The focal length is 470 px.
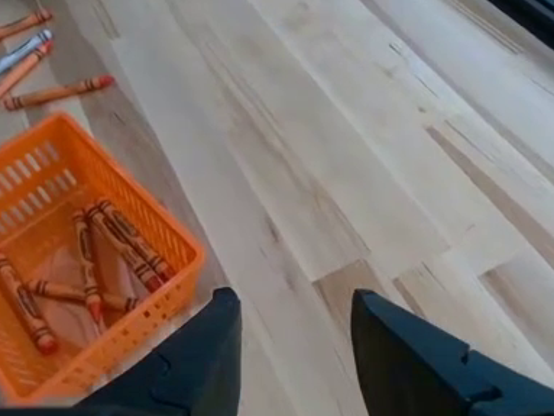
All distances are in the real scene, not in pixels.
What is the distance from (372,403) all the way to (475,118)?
0.315 metres

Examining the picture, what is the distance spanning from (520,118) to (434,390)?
1.118 ft

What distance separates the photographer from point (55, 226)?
0.314 metres

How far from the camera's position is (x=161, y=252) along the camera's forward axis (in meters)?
0.287

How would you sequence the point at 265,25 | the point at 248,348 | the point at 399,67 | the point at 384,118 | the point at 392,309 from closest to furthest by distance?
the point at 392,309, the point at 248,348, the point at 384,118, the point at 399,67, the point at 265,25

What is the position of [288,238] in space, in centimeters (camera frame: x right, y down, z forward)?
(0.7, 2.0, 30.7)

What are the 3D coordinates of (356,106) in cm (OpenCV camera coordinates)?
(6.1, -7.8, 36.9)

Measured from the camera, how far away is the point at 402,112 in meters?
0.363

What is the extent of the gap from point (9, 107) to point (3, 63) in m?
0.057

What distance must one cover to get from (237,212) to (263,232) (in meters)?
0.024

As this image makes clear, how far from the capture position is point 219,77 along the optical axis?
0.394 metres

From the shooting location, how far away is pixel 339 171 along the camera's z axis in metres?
0.335

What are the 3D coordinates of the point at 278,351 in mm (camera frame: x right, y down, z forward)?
(1, 82, 266)

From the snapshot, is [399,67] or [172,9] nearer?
[399,67]

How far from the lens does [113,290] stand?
286 millimetres

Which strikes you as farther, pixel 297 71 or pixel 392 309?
pixel 297 71

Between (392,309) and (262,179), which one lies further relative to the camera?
(262,179)

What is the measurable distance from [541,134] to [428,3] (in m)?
0.166

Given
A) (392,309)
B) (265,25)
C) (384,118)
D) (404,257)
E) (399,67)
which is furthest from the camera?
(265,25)

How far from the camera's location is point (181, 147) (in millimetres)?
354

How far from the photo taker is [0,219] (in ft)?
0.989

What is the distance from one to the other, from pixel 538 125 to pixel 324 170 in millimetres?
161

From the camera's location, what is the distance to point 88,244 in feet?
0.977
